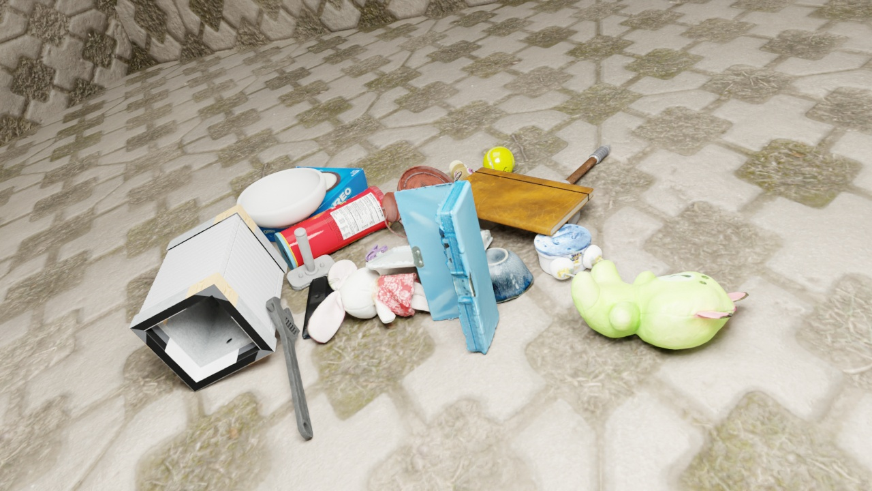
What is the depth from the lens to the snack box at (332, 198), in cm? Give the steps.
Edge pixels: (260, 228), (363, 169)
Physical size parallel to the image plane ≈ 25.7 cm
Apparent size = √((363 − 260)² + (228 − 169)²) = 119 px
Focal length ≈ 630 px
Depth = focal length × physical size ÷ apparent size = 630 × 25.7 ÷ 119 = 136.1 cm
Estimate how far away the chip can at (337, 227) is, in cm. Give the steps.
Edge pixels: (278, 247), (383, 195)
Physical size parallel to the image plane ≈ 22.3 cm
Apparent size = √((383 − 278)² + (247 − 195)²) = 117 px
Depth = focal length × physical size ÷ apparent size = 630 × 22.3 ÷ 117 = 120.1 cm
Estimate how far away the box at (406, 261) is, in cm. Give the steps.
Edge pixels: (366, 266), (492, 241)
Physical size parallel to the image plane ≈ 20.9 cm
Apparent size = √((492 − 366)² + (266 − 241)²) = 128 px
Depth = focal length × physical size ÷ apparent size = 630 × 20.9 ÷ 128 = 102.9 cm
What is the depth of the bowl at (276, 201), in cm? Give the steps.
Edge pixels: (246, 213), (326, 181)
Physical size parallel to the image plane ≈ 16.8 cm
Apparent size = √((326 − 246)² + (213 − 181)²) = 86 px
Depth = focal length × physical size ÷ apparent size = 630 × 16.8 ÷ 86 = 123.1 cm
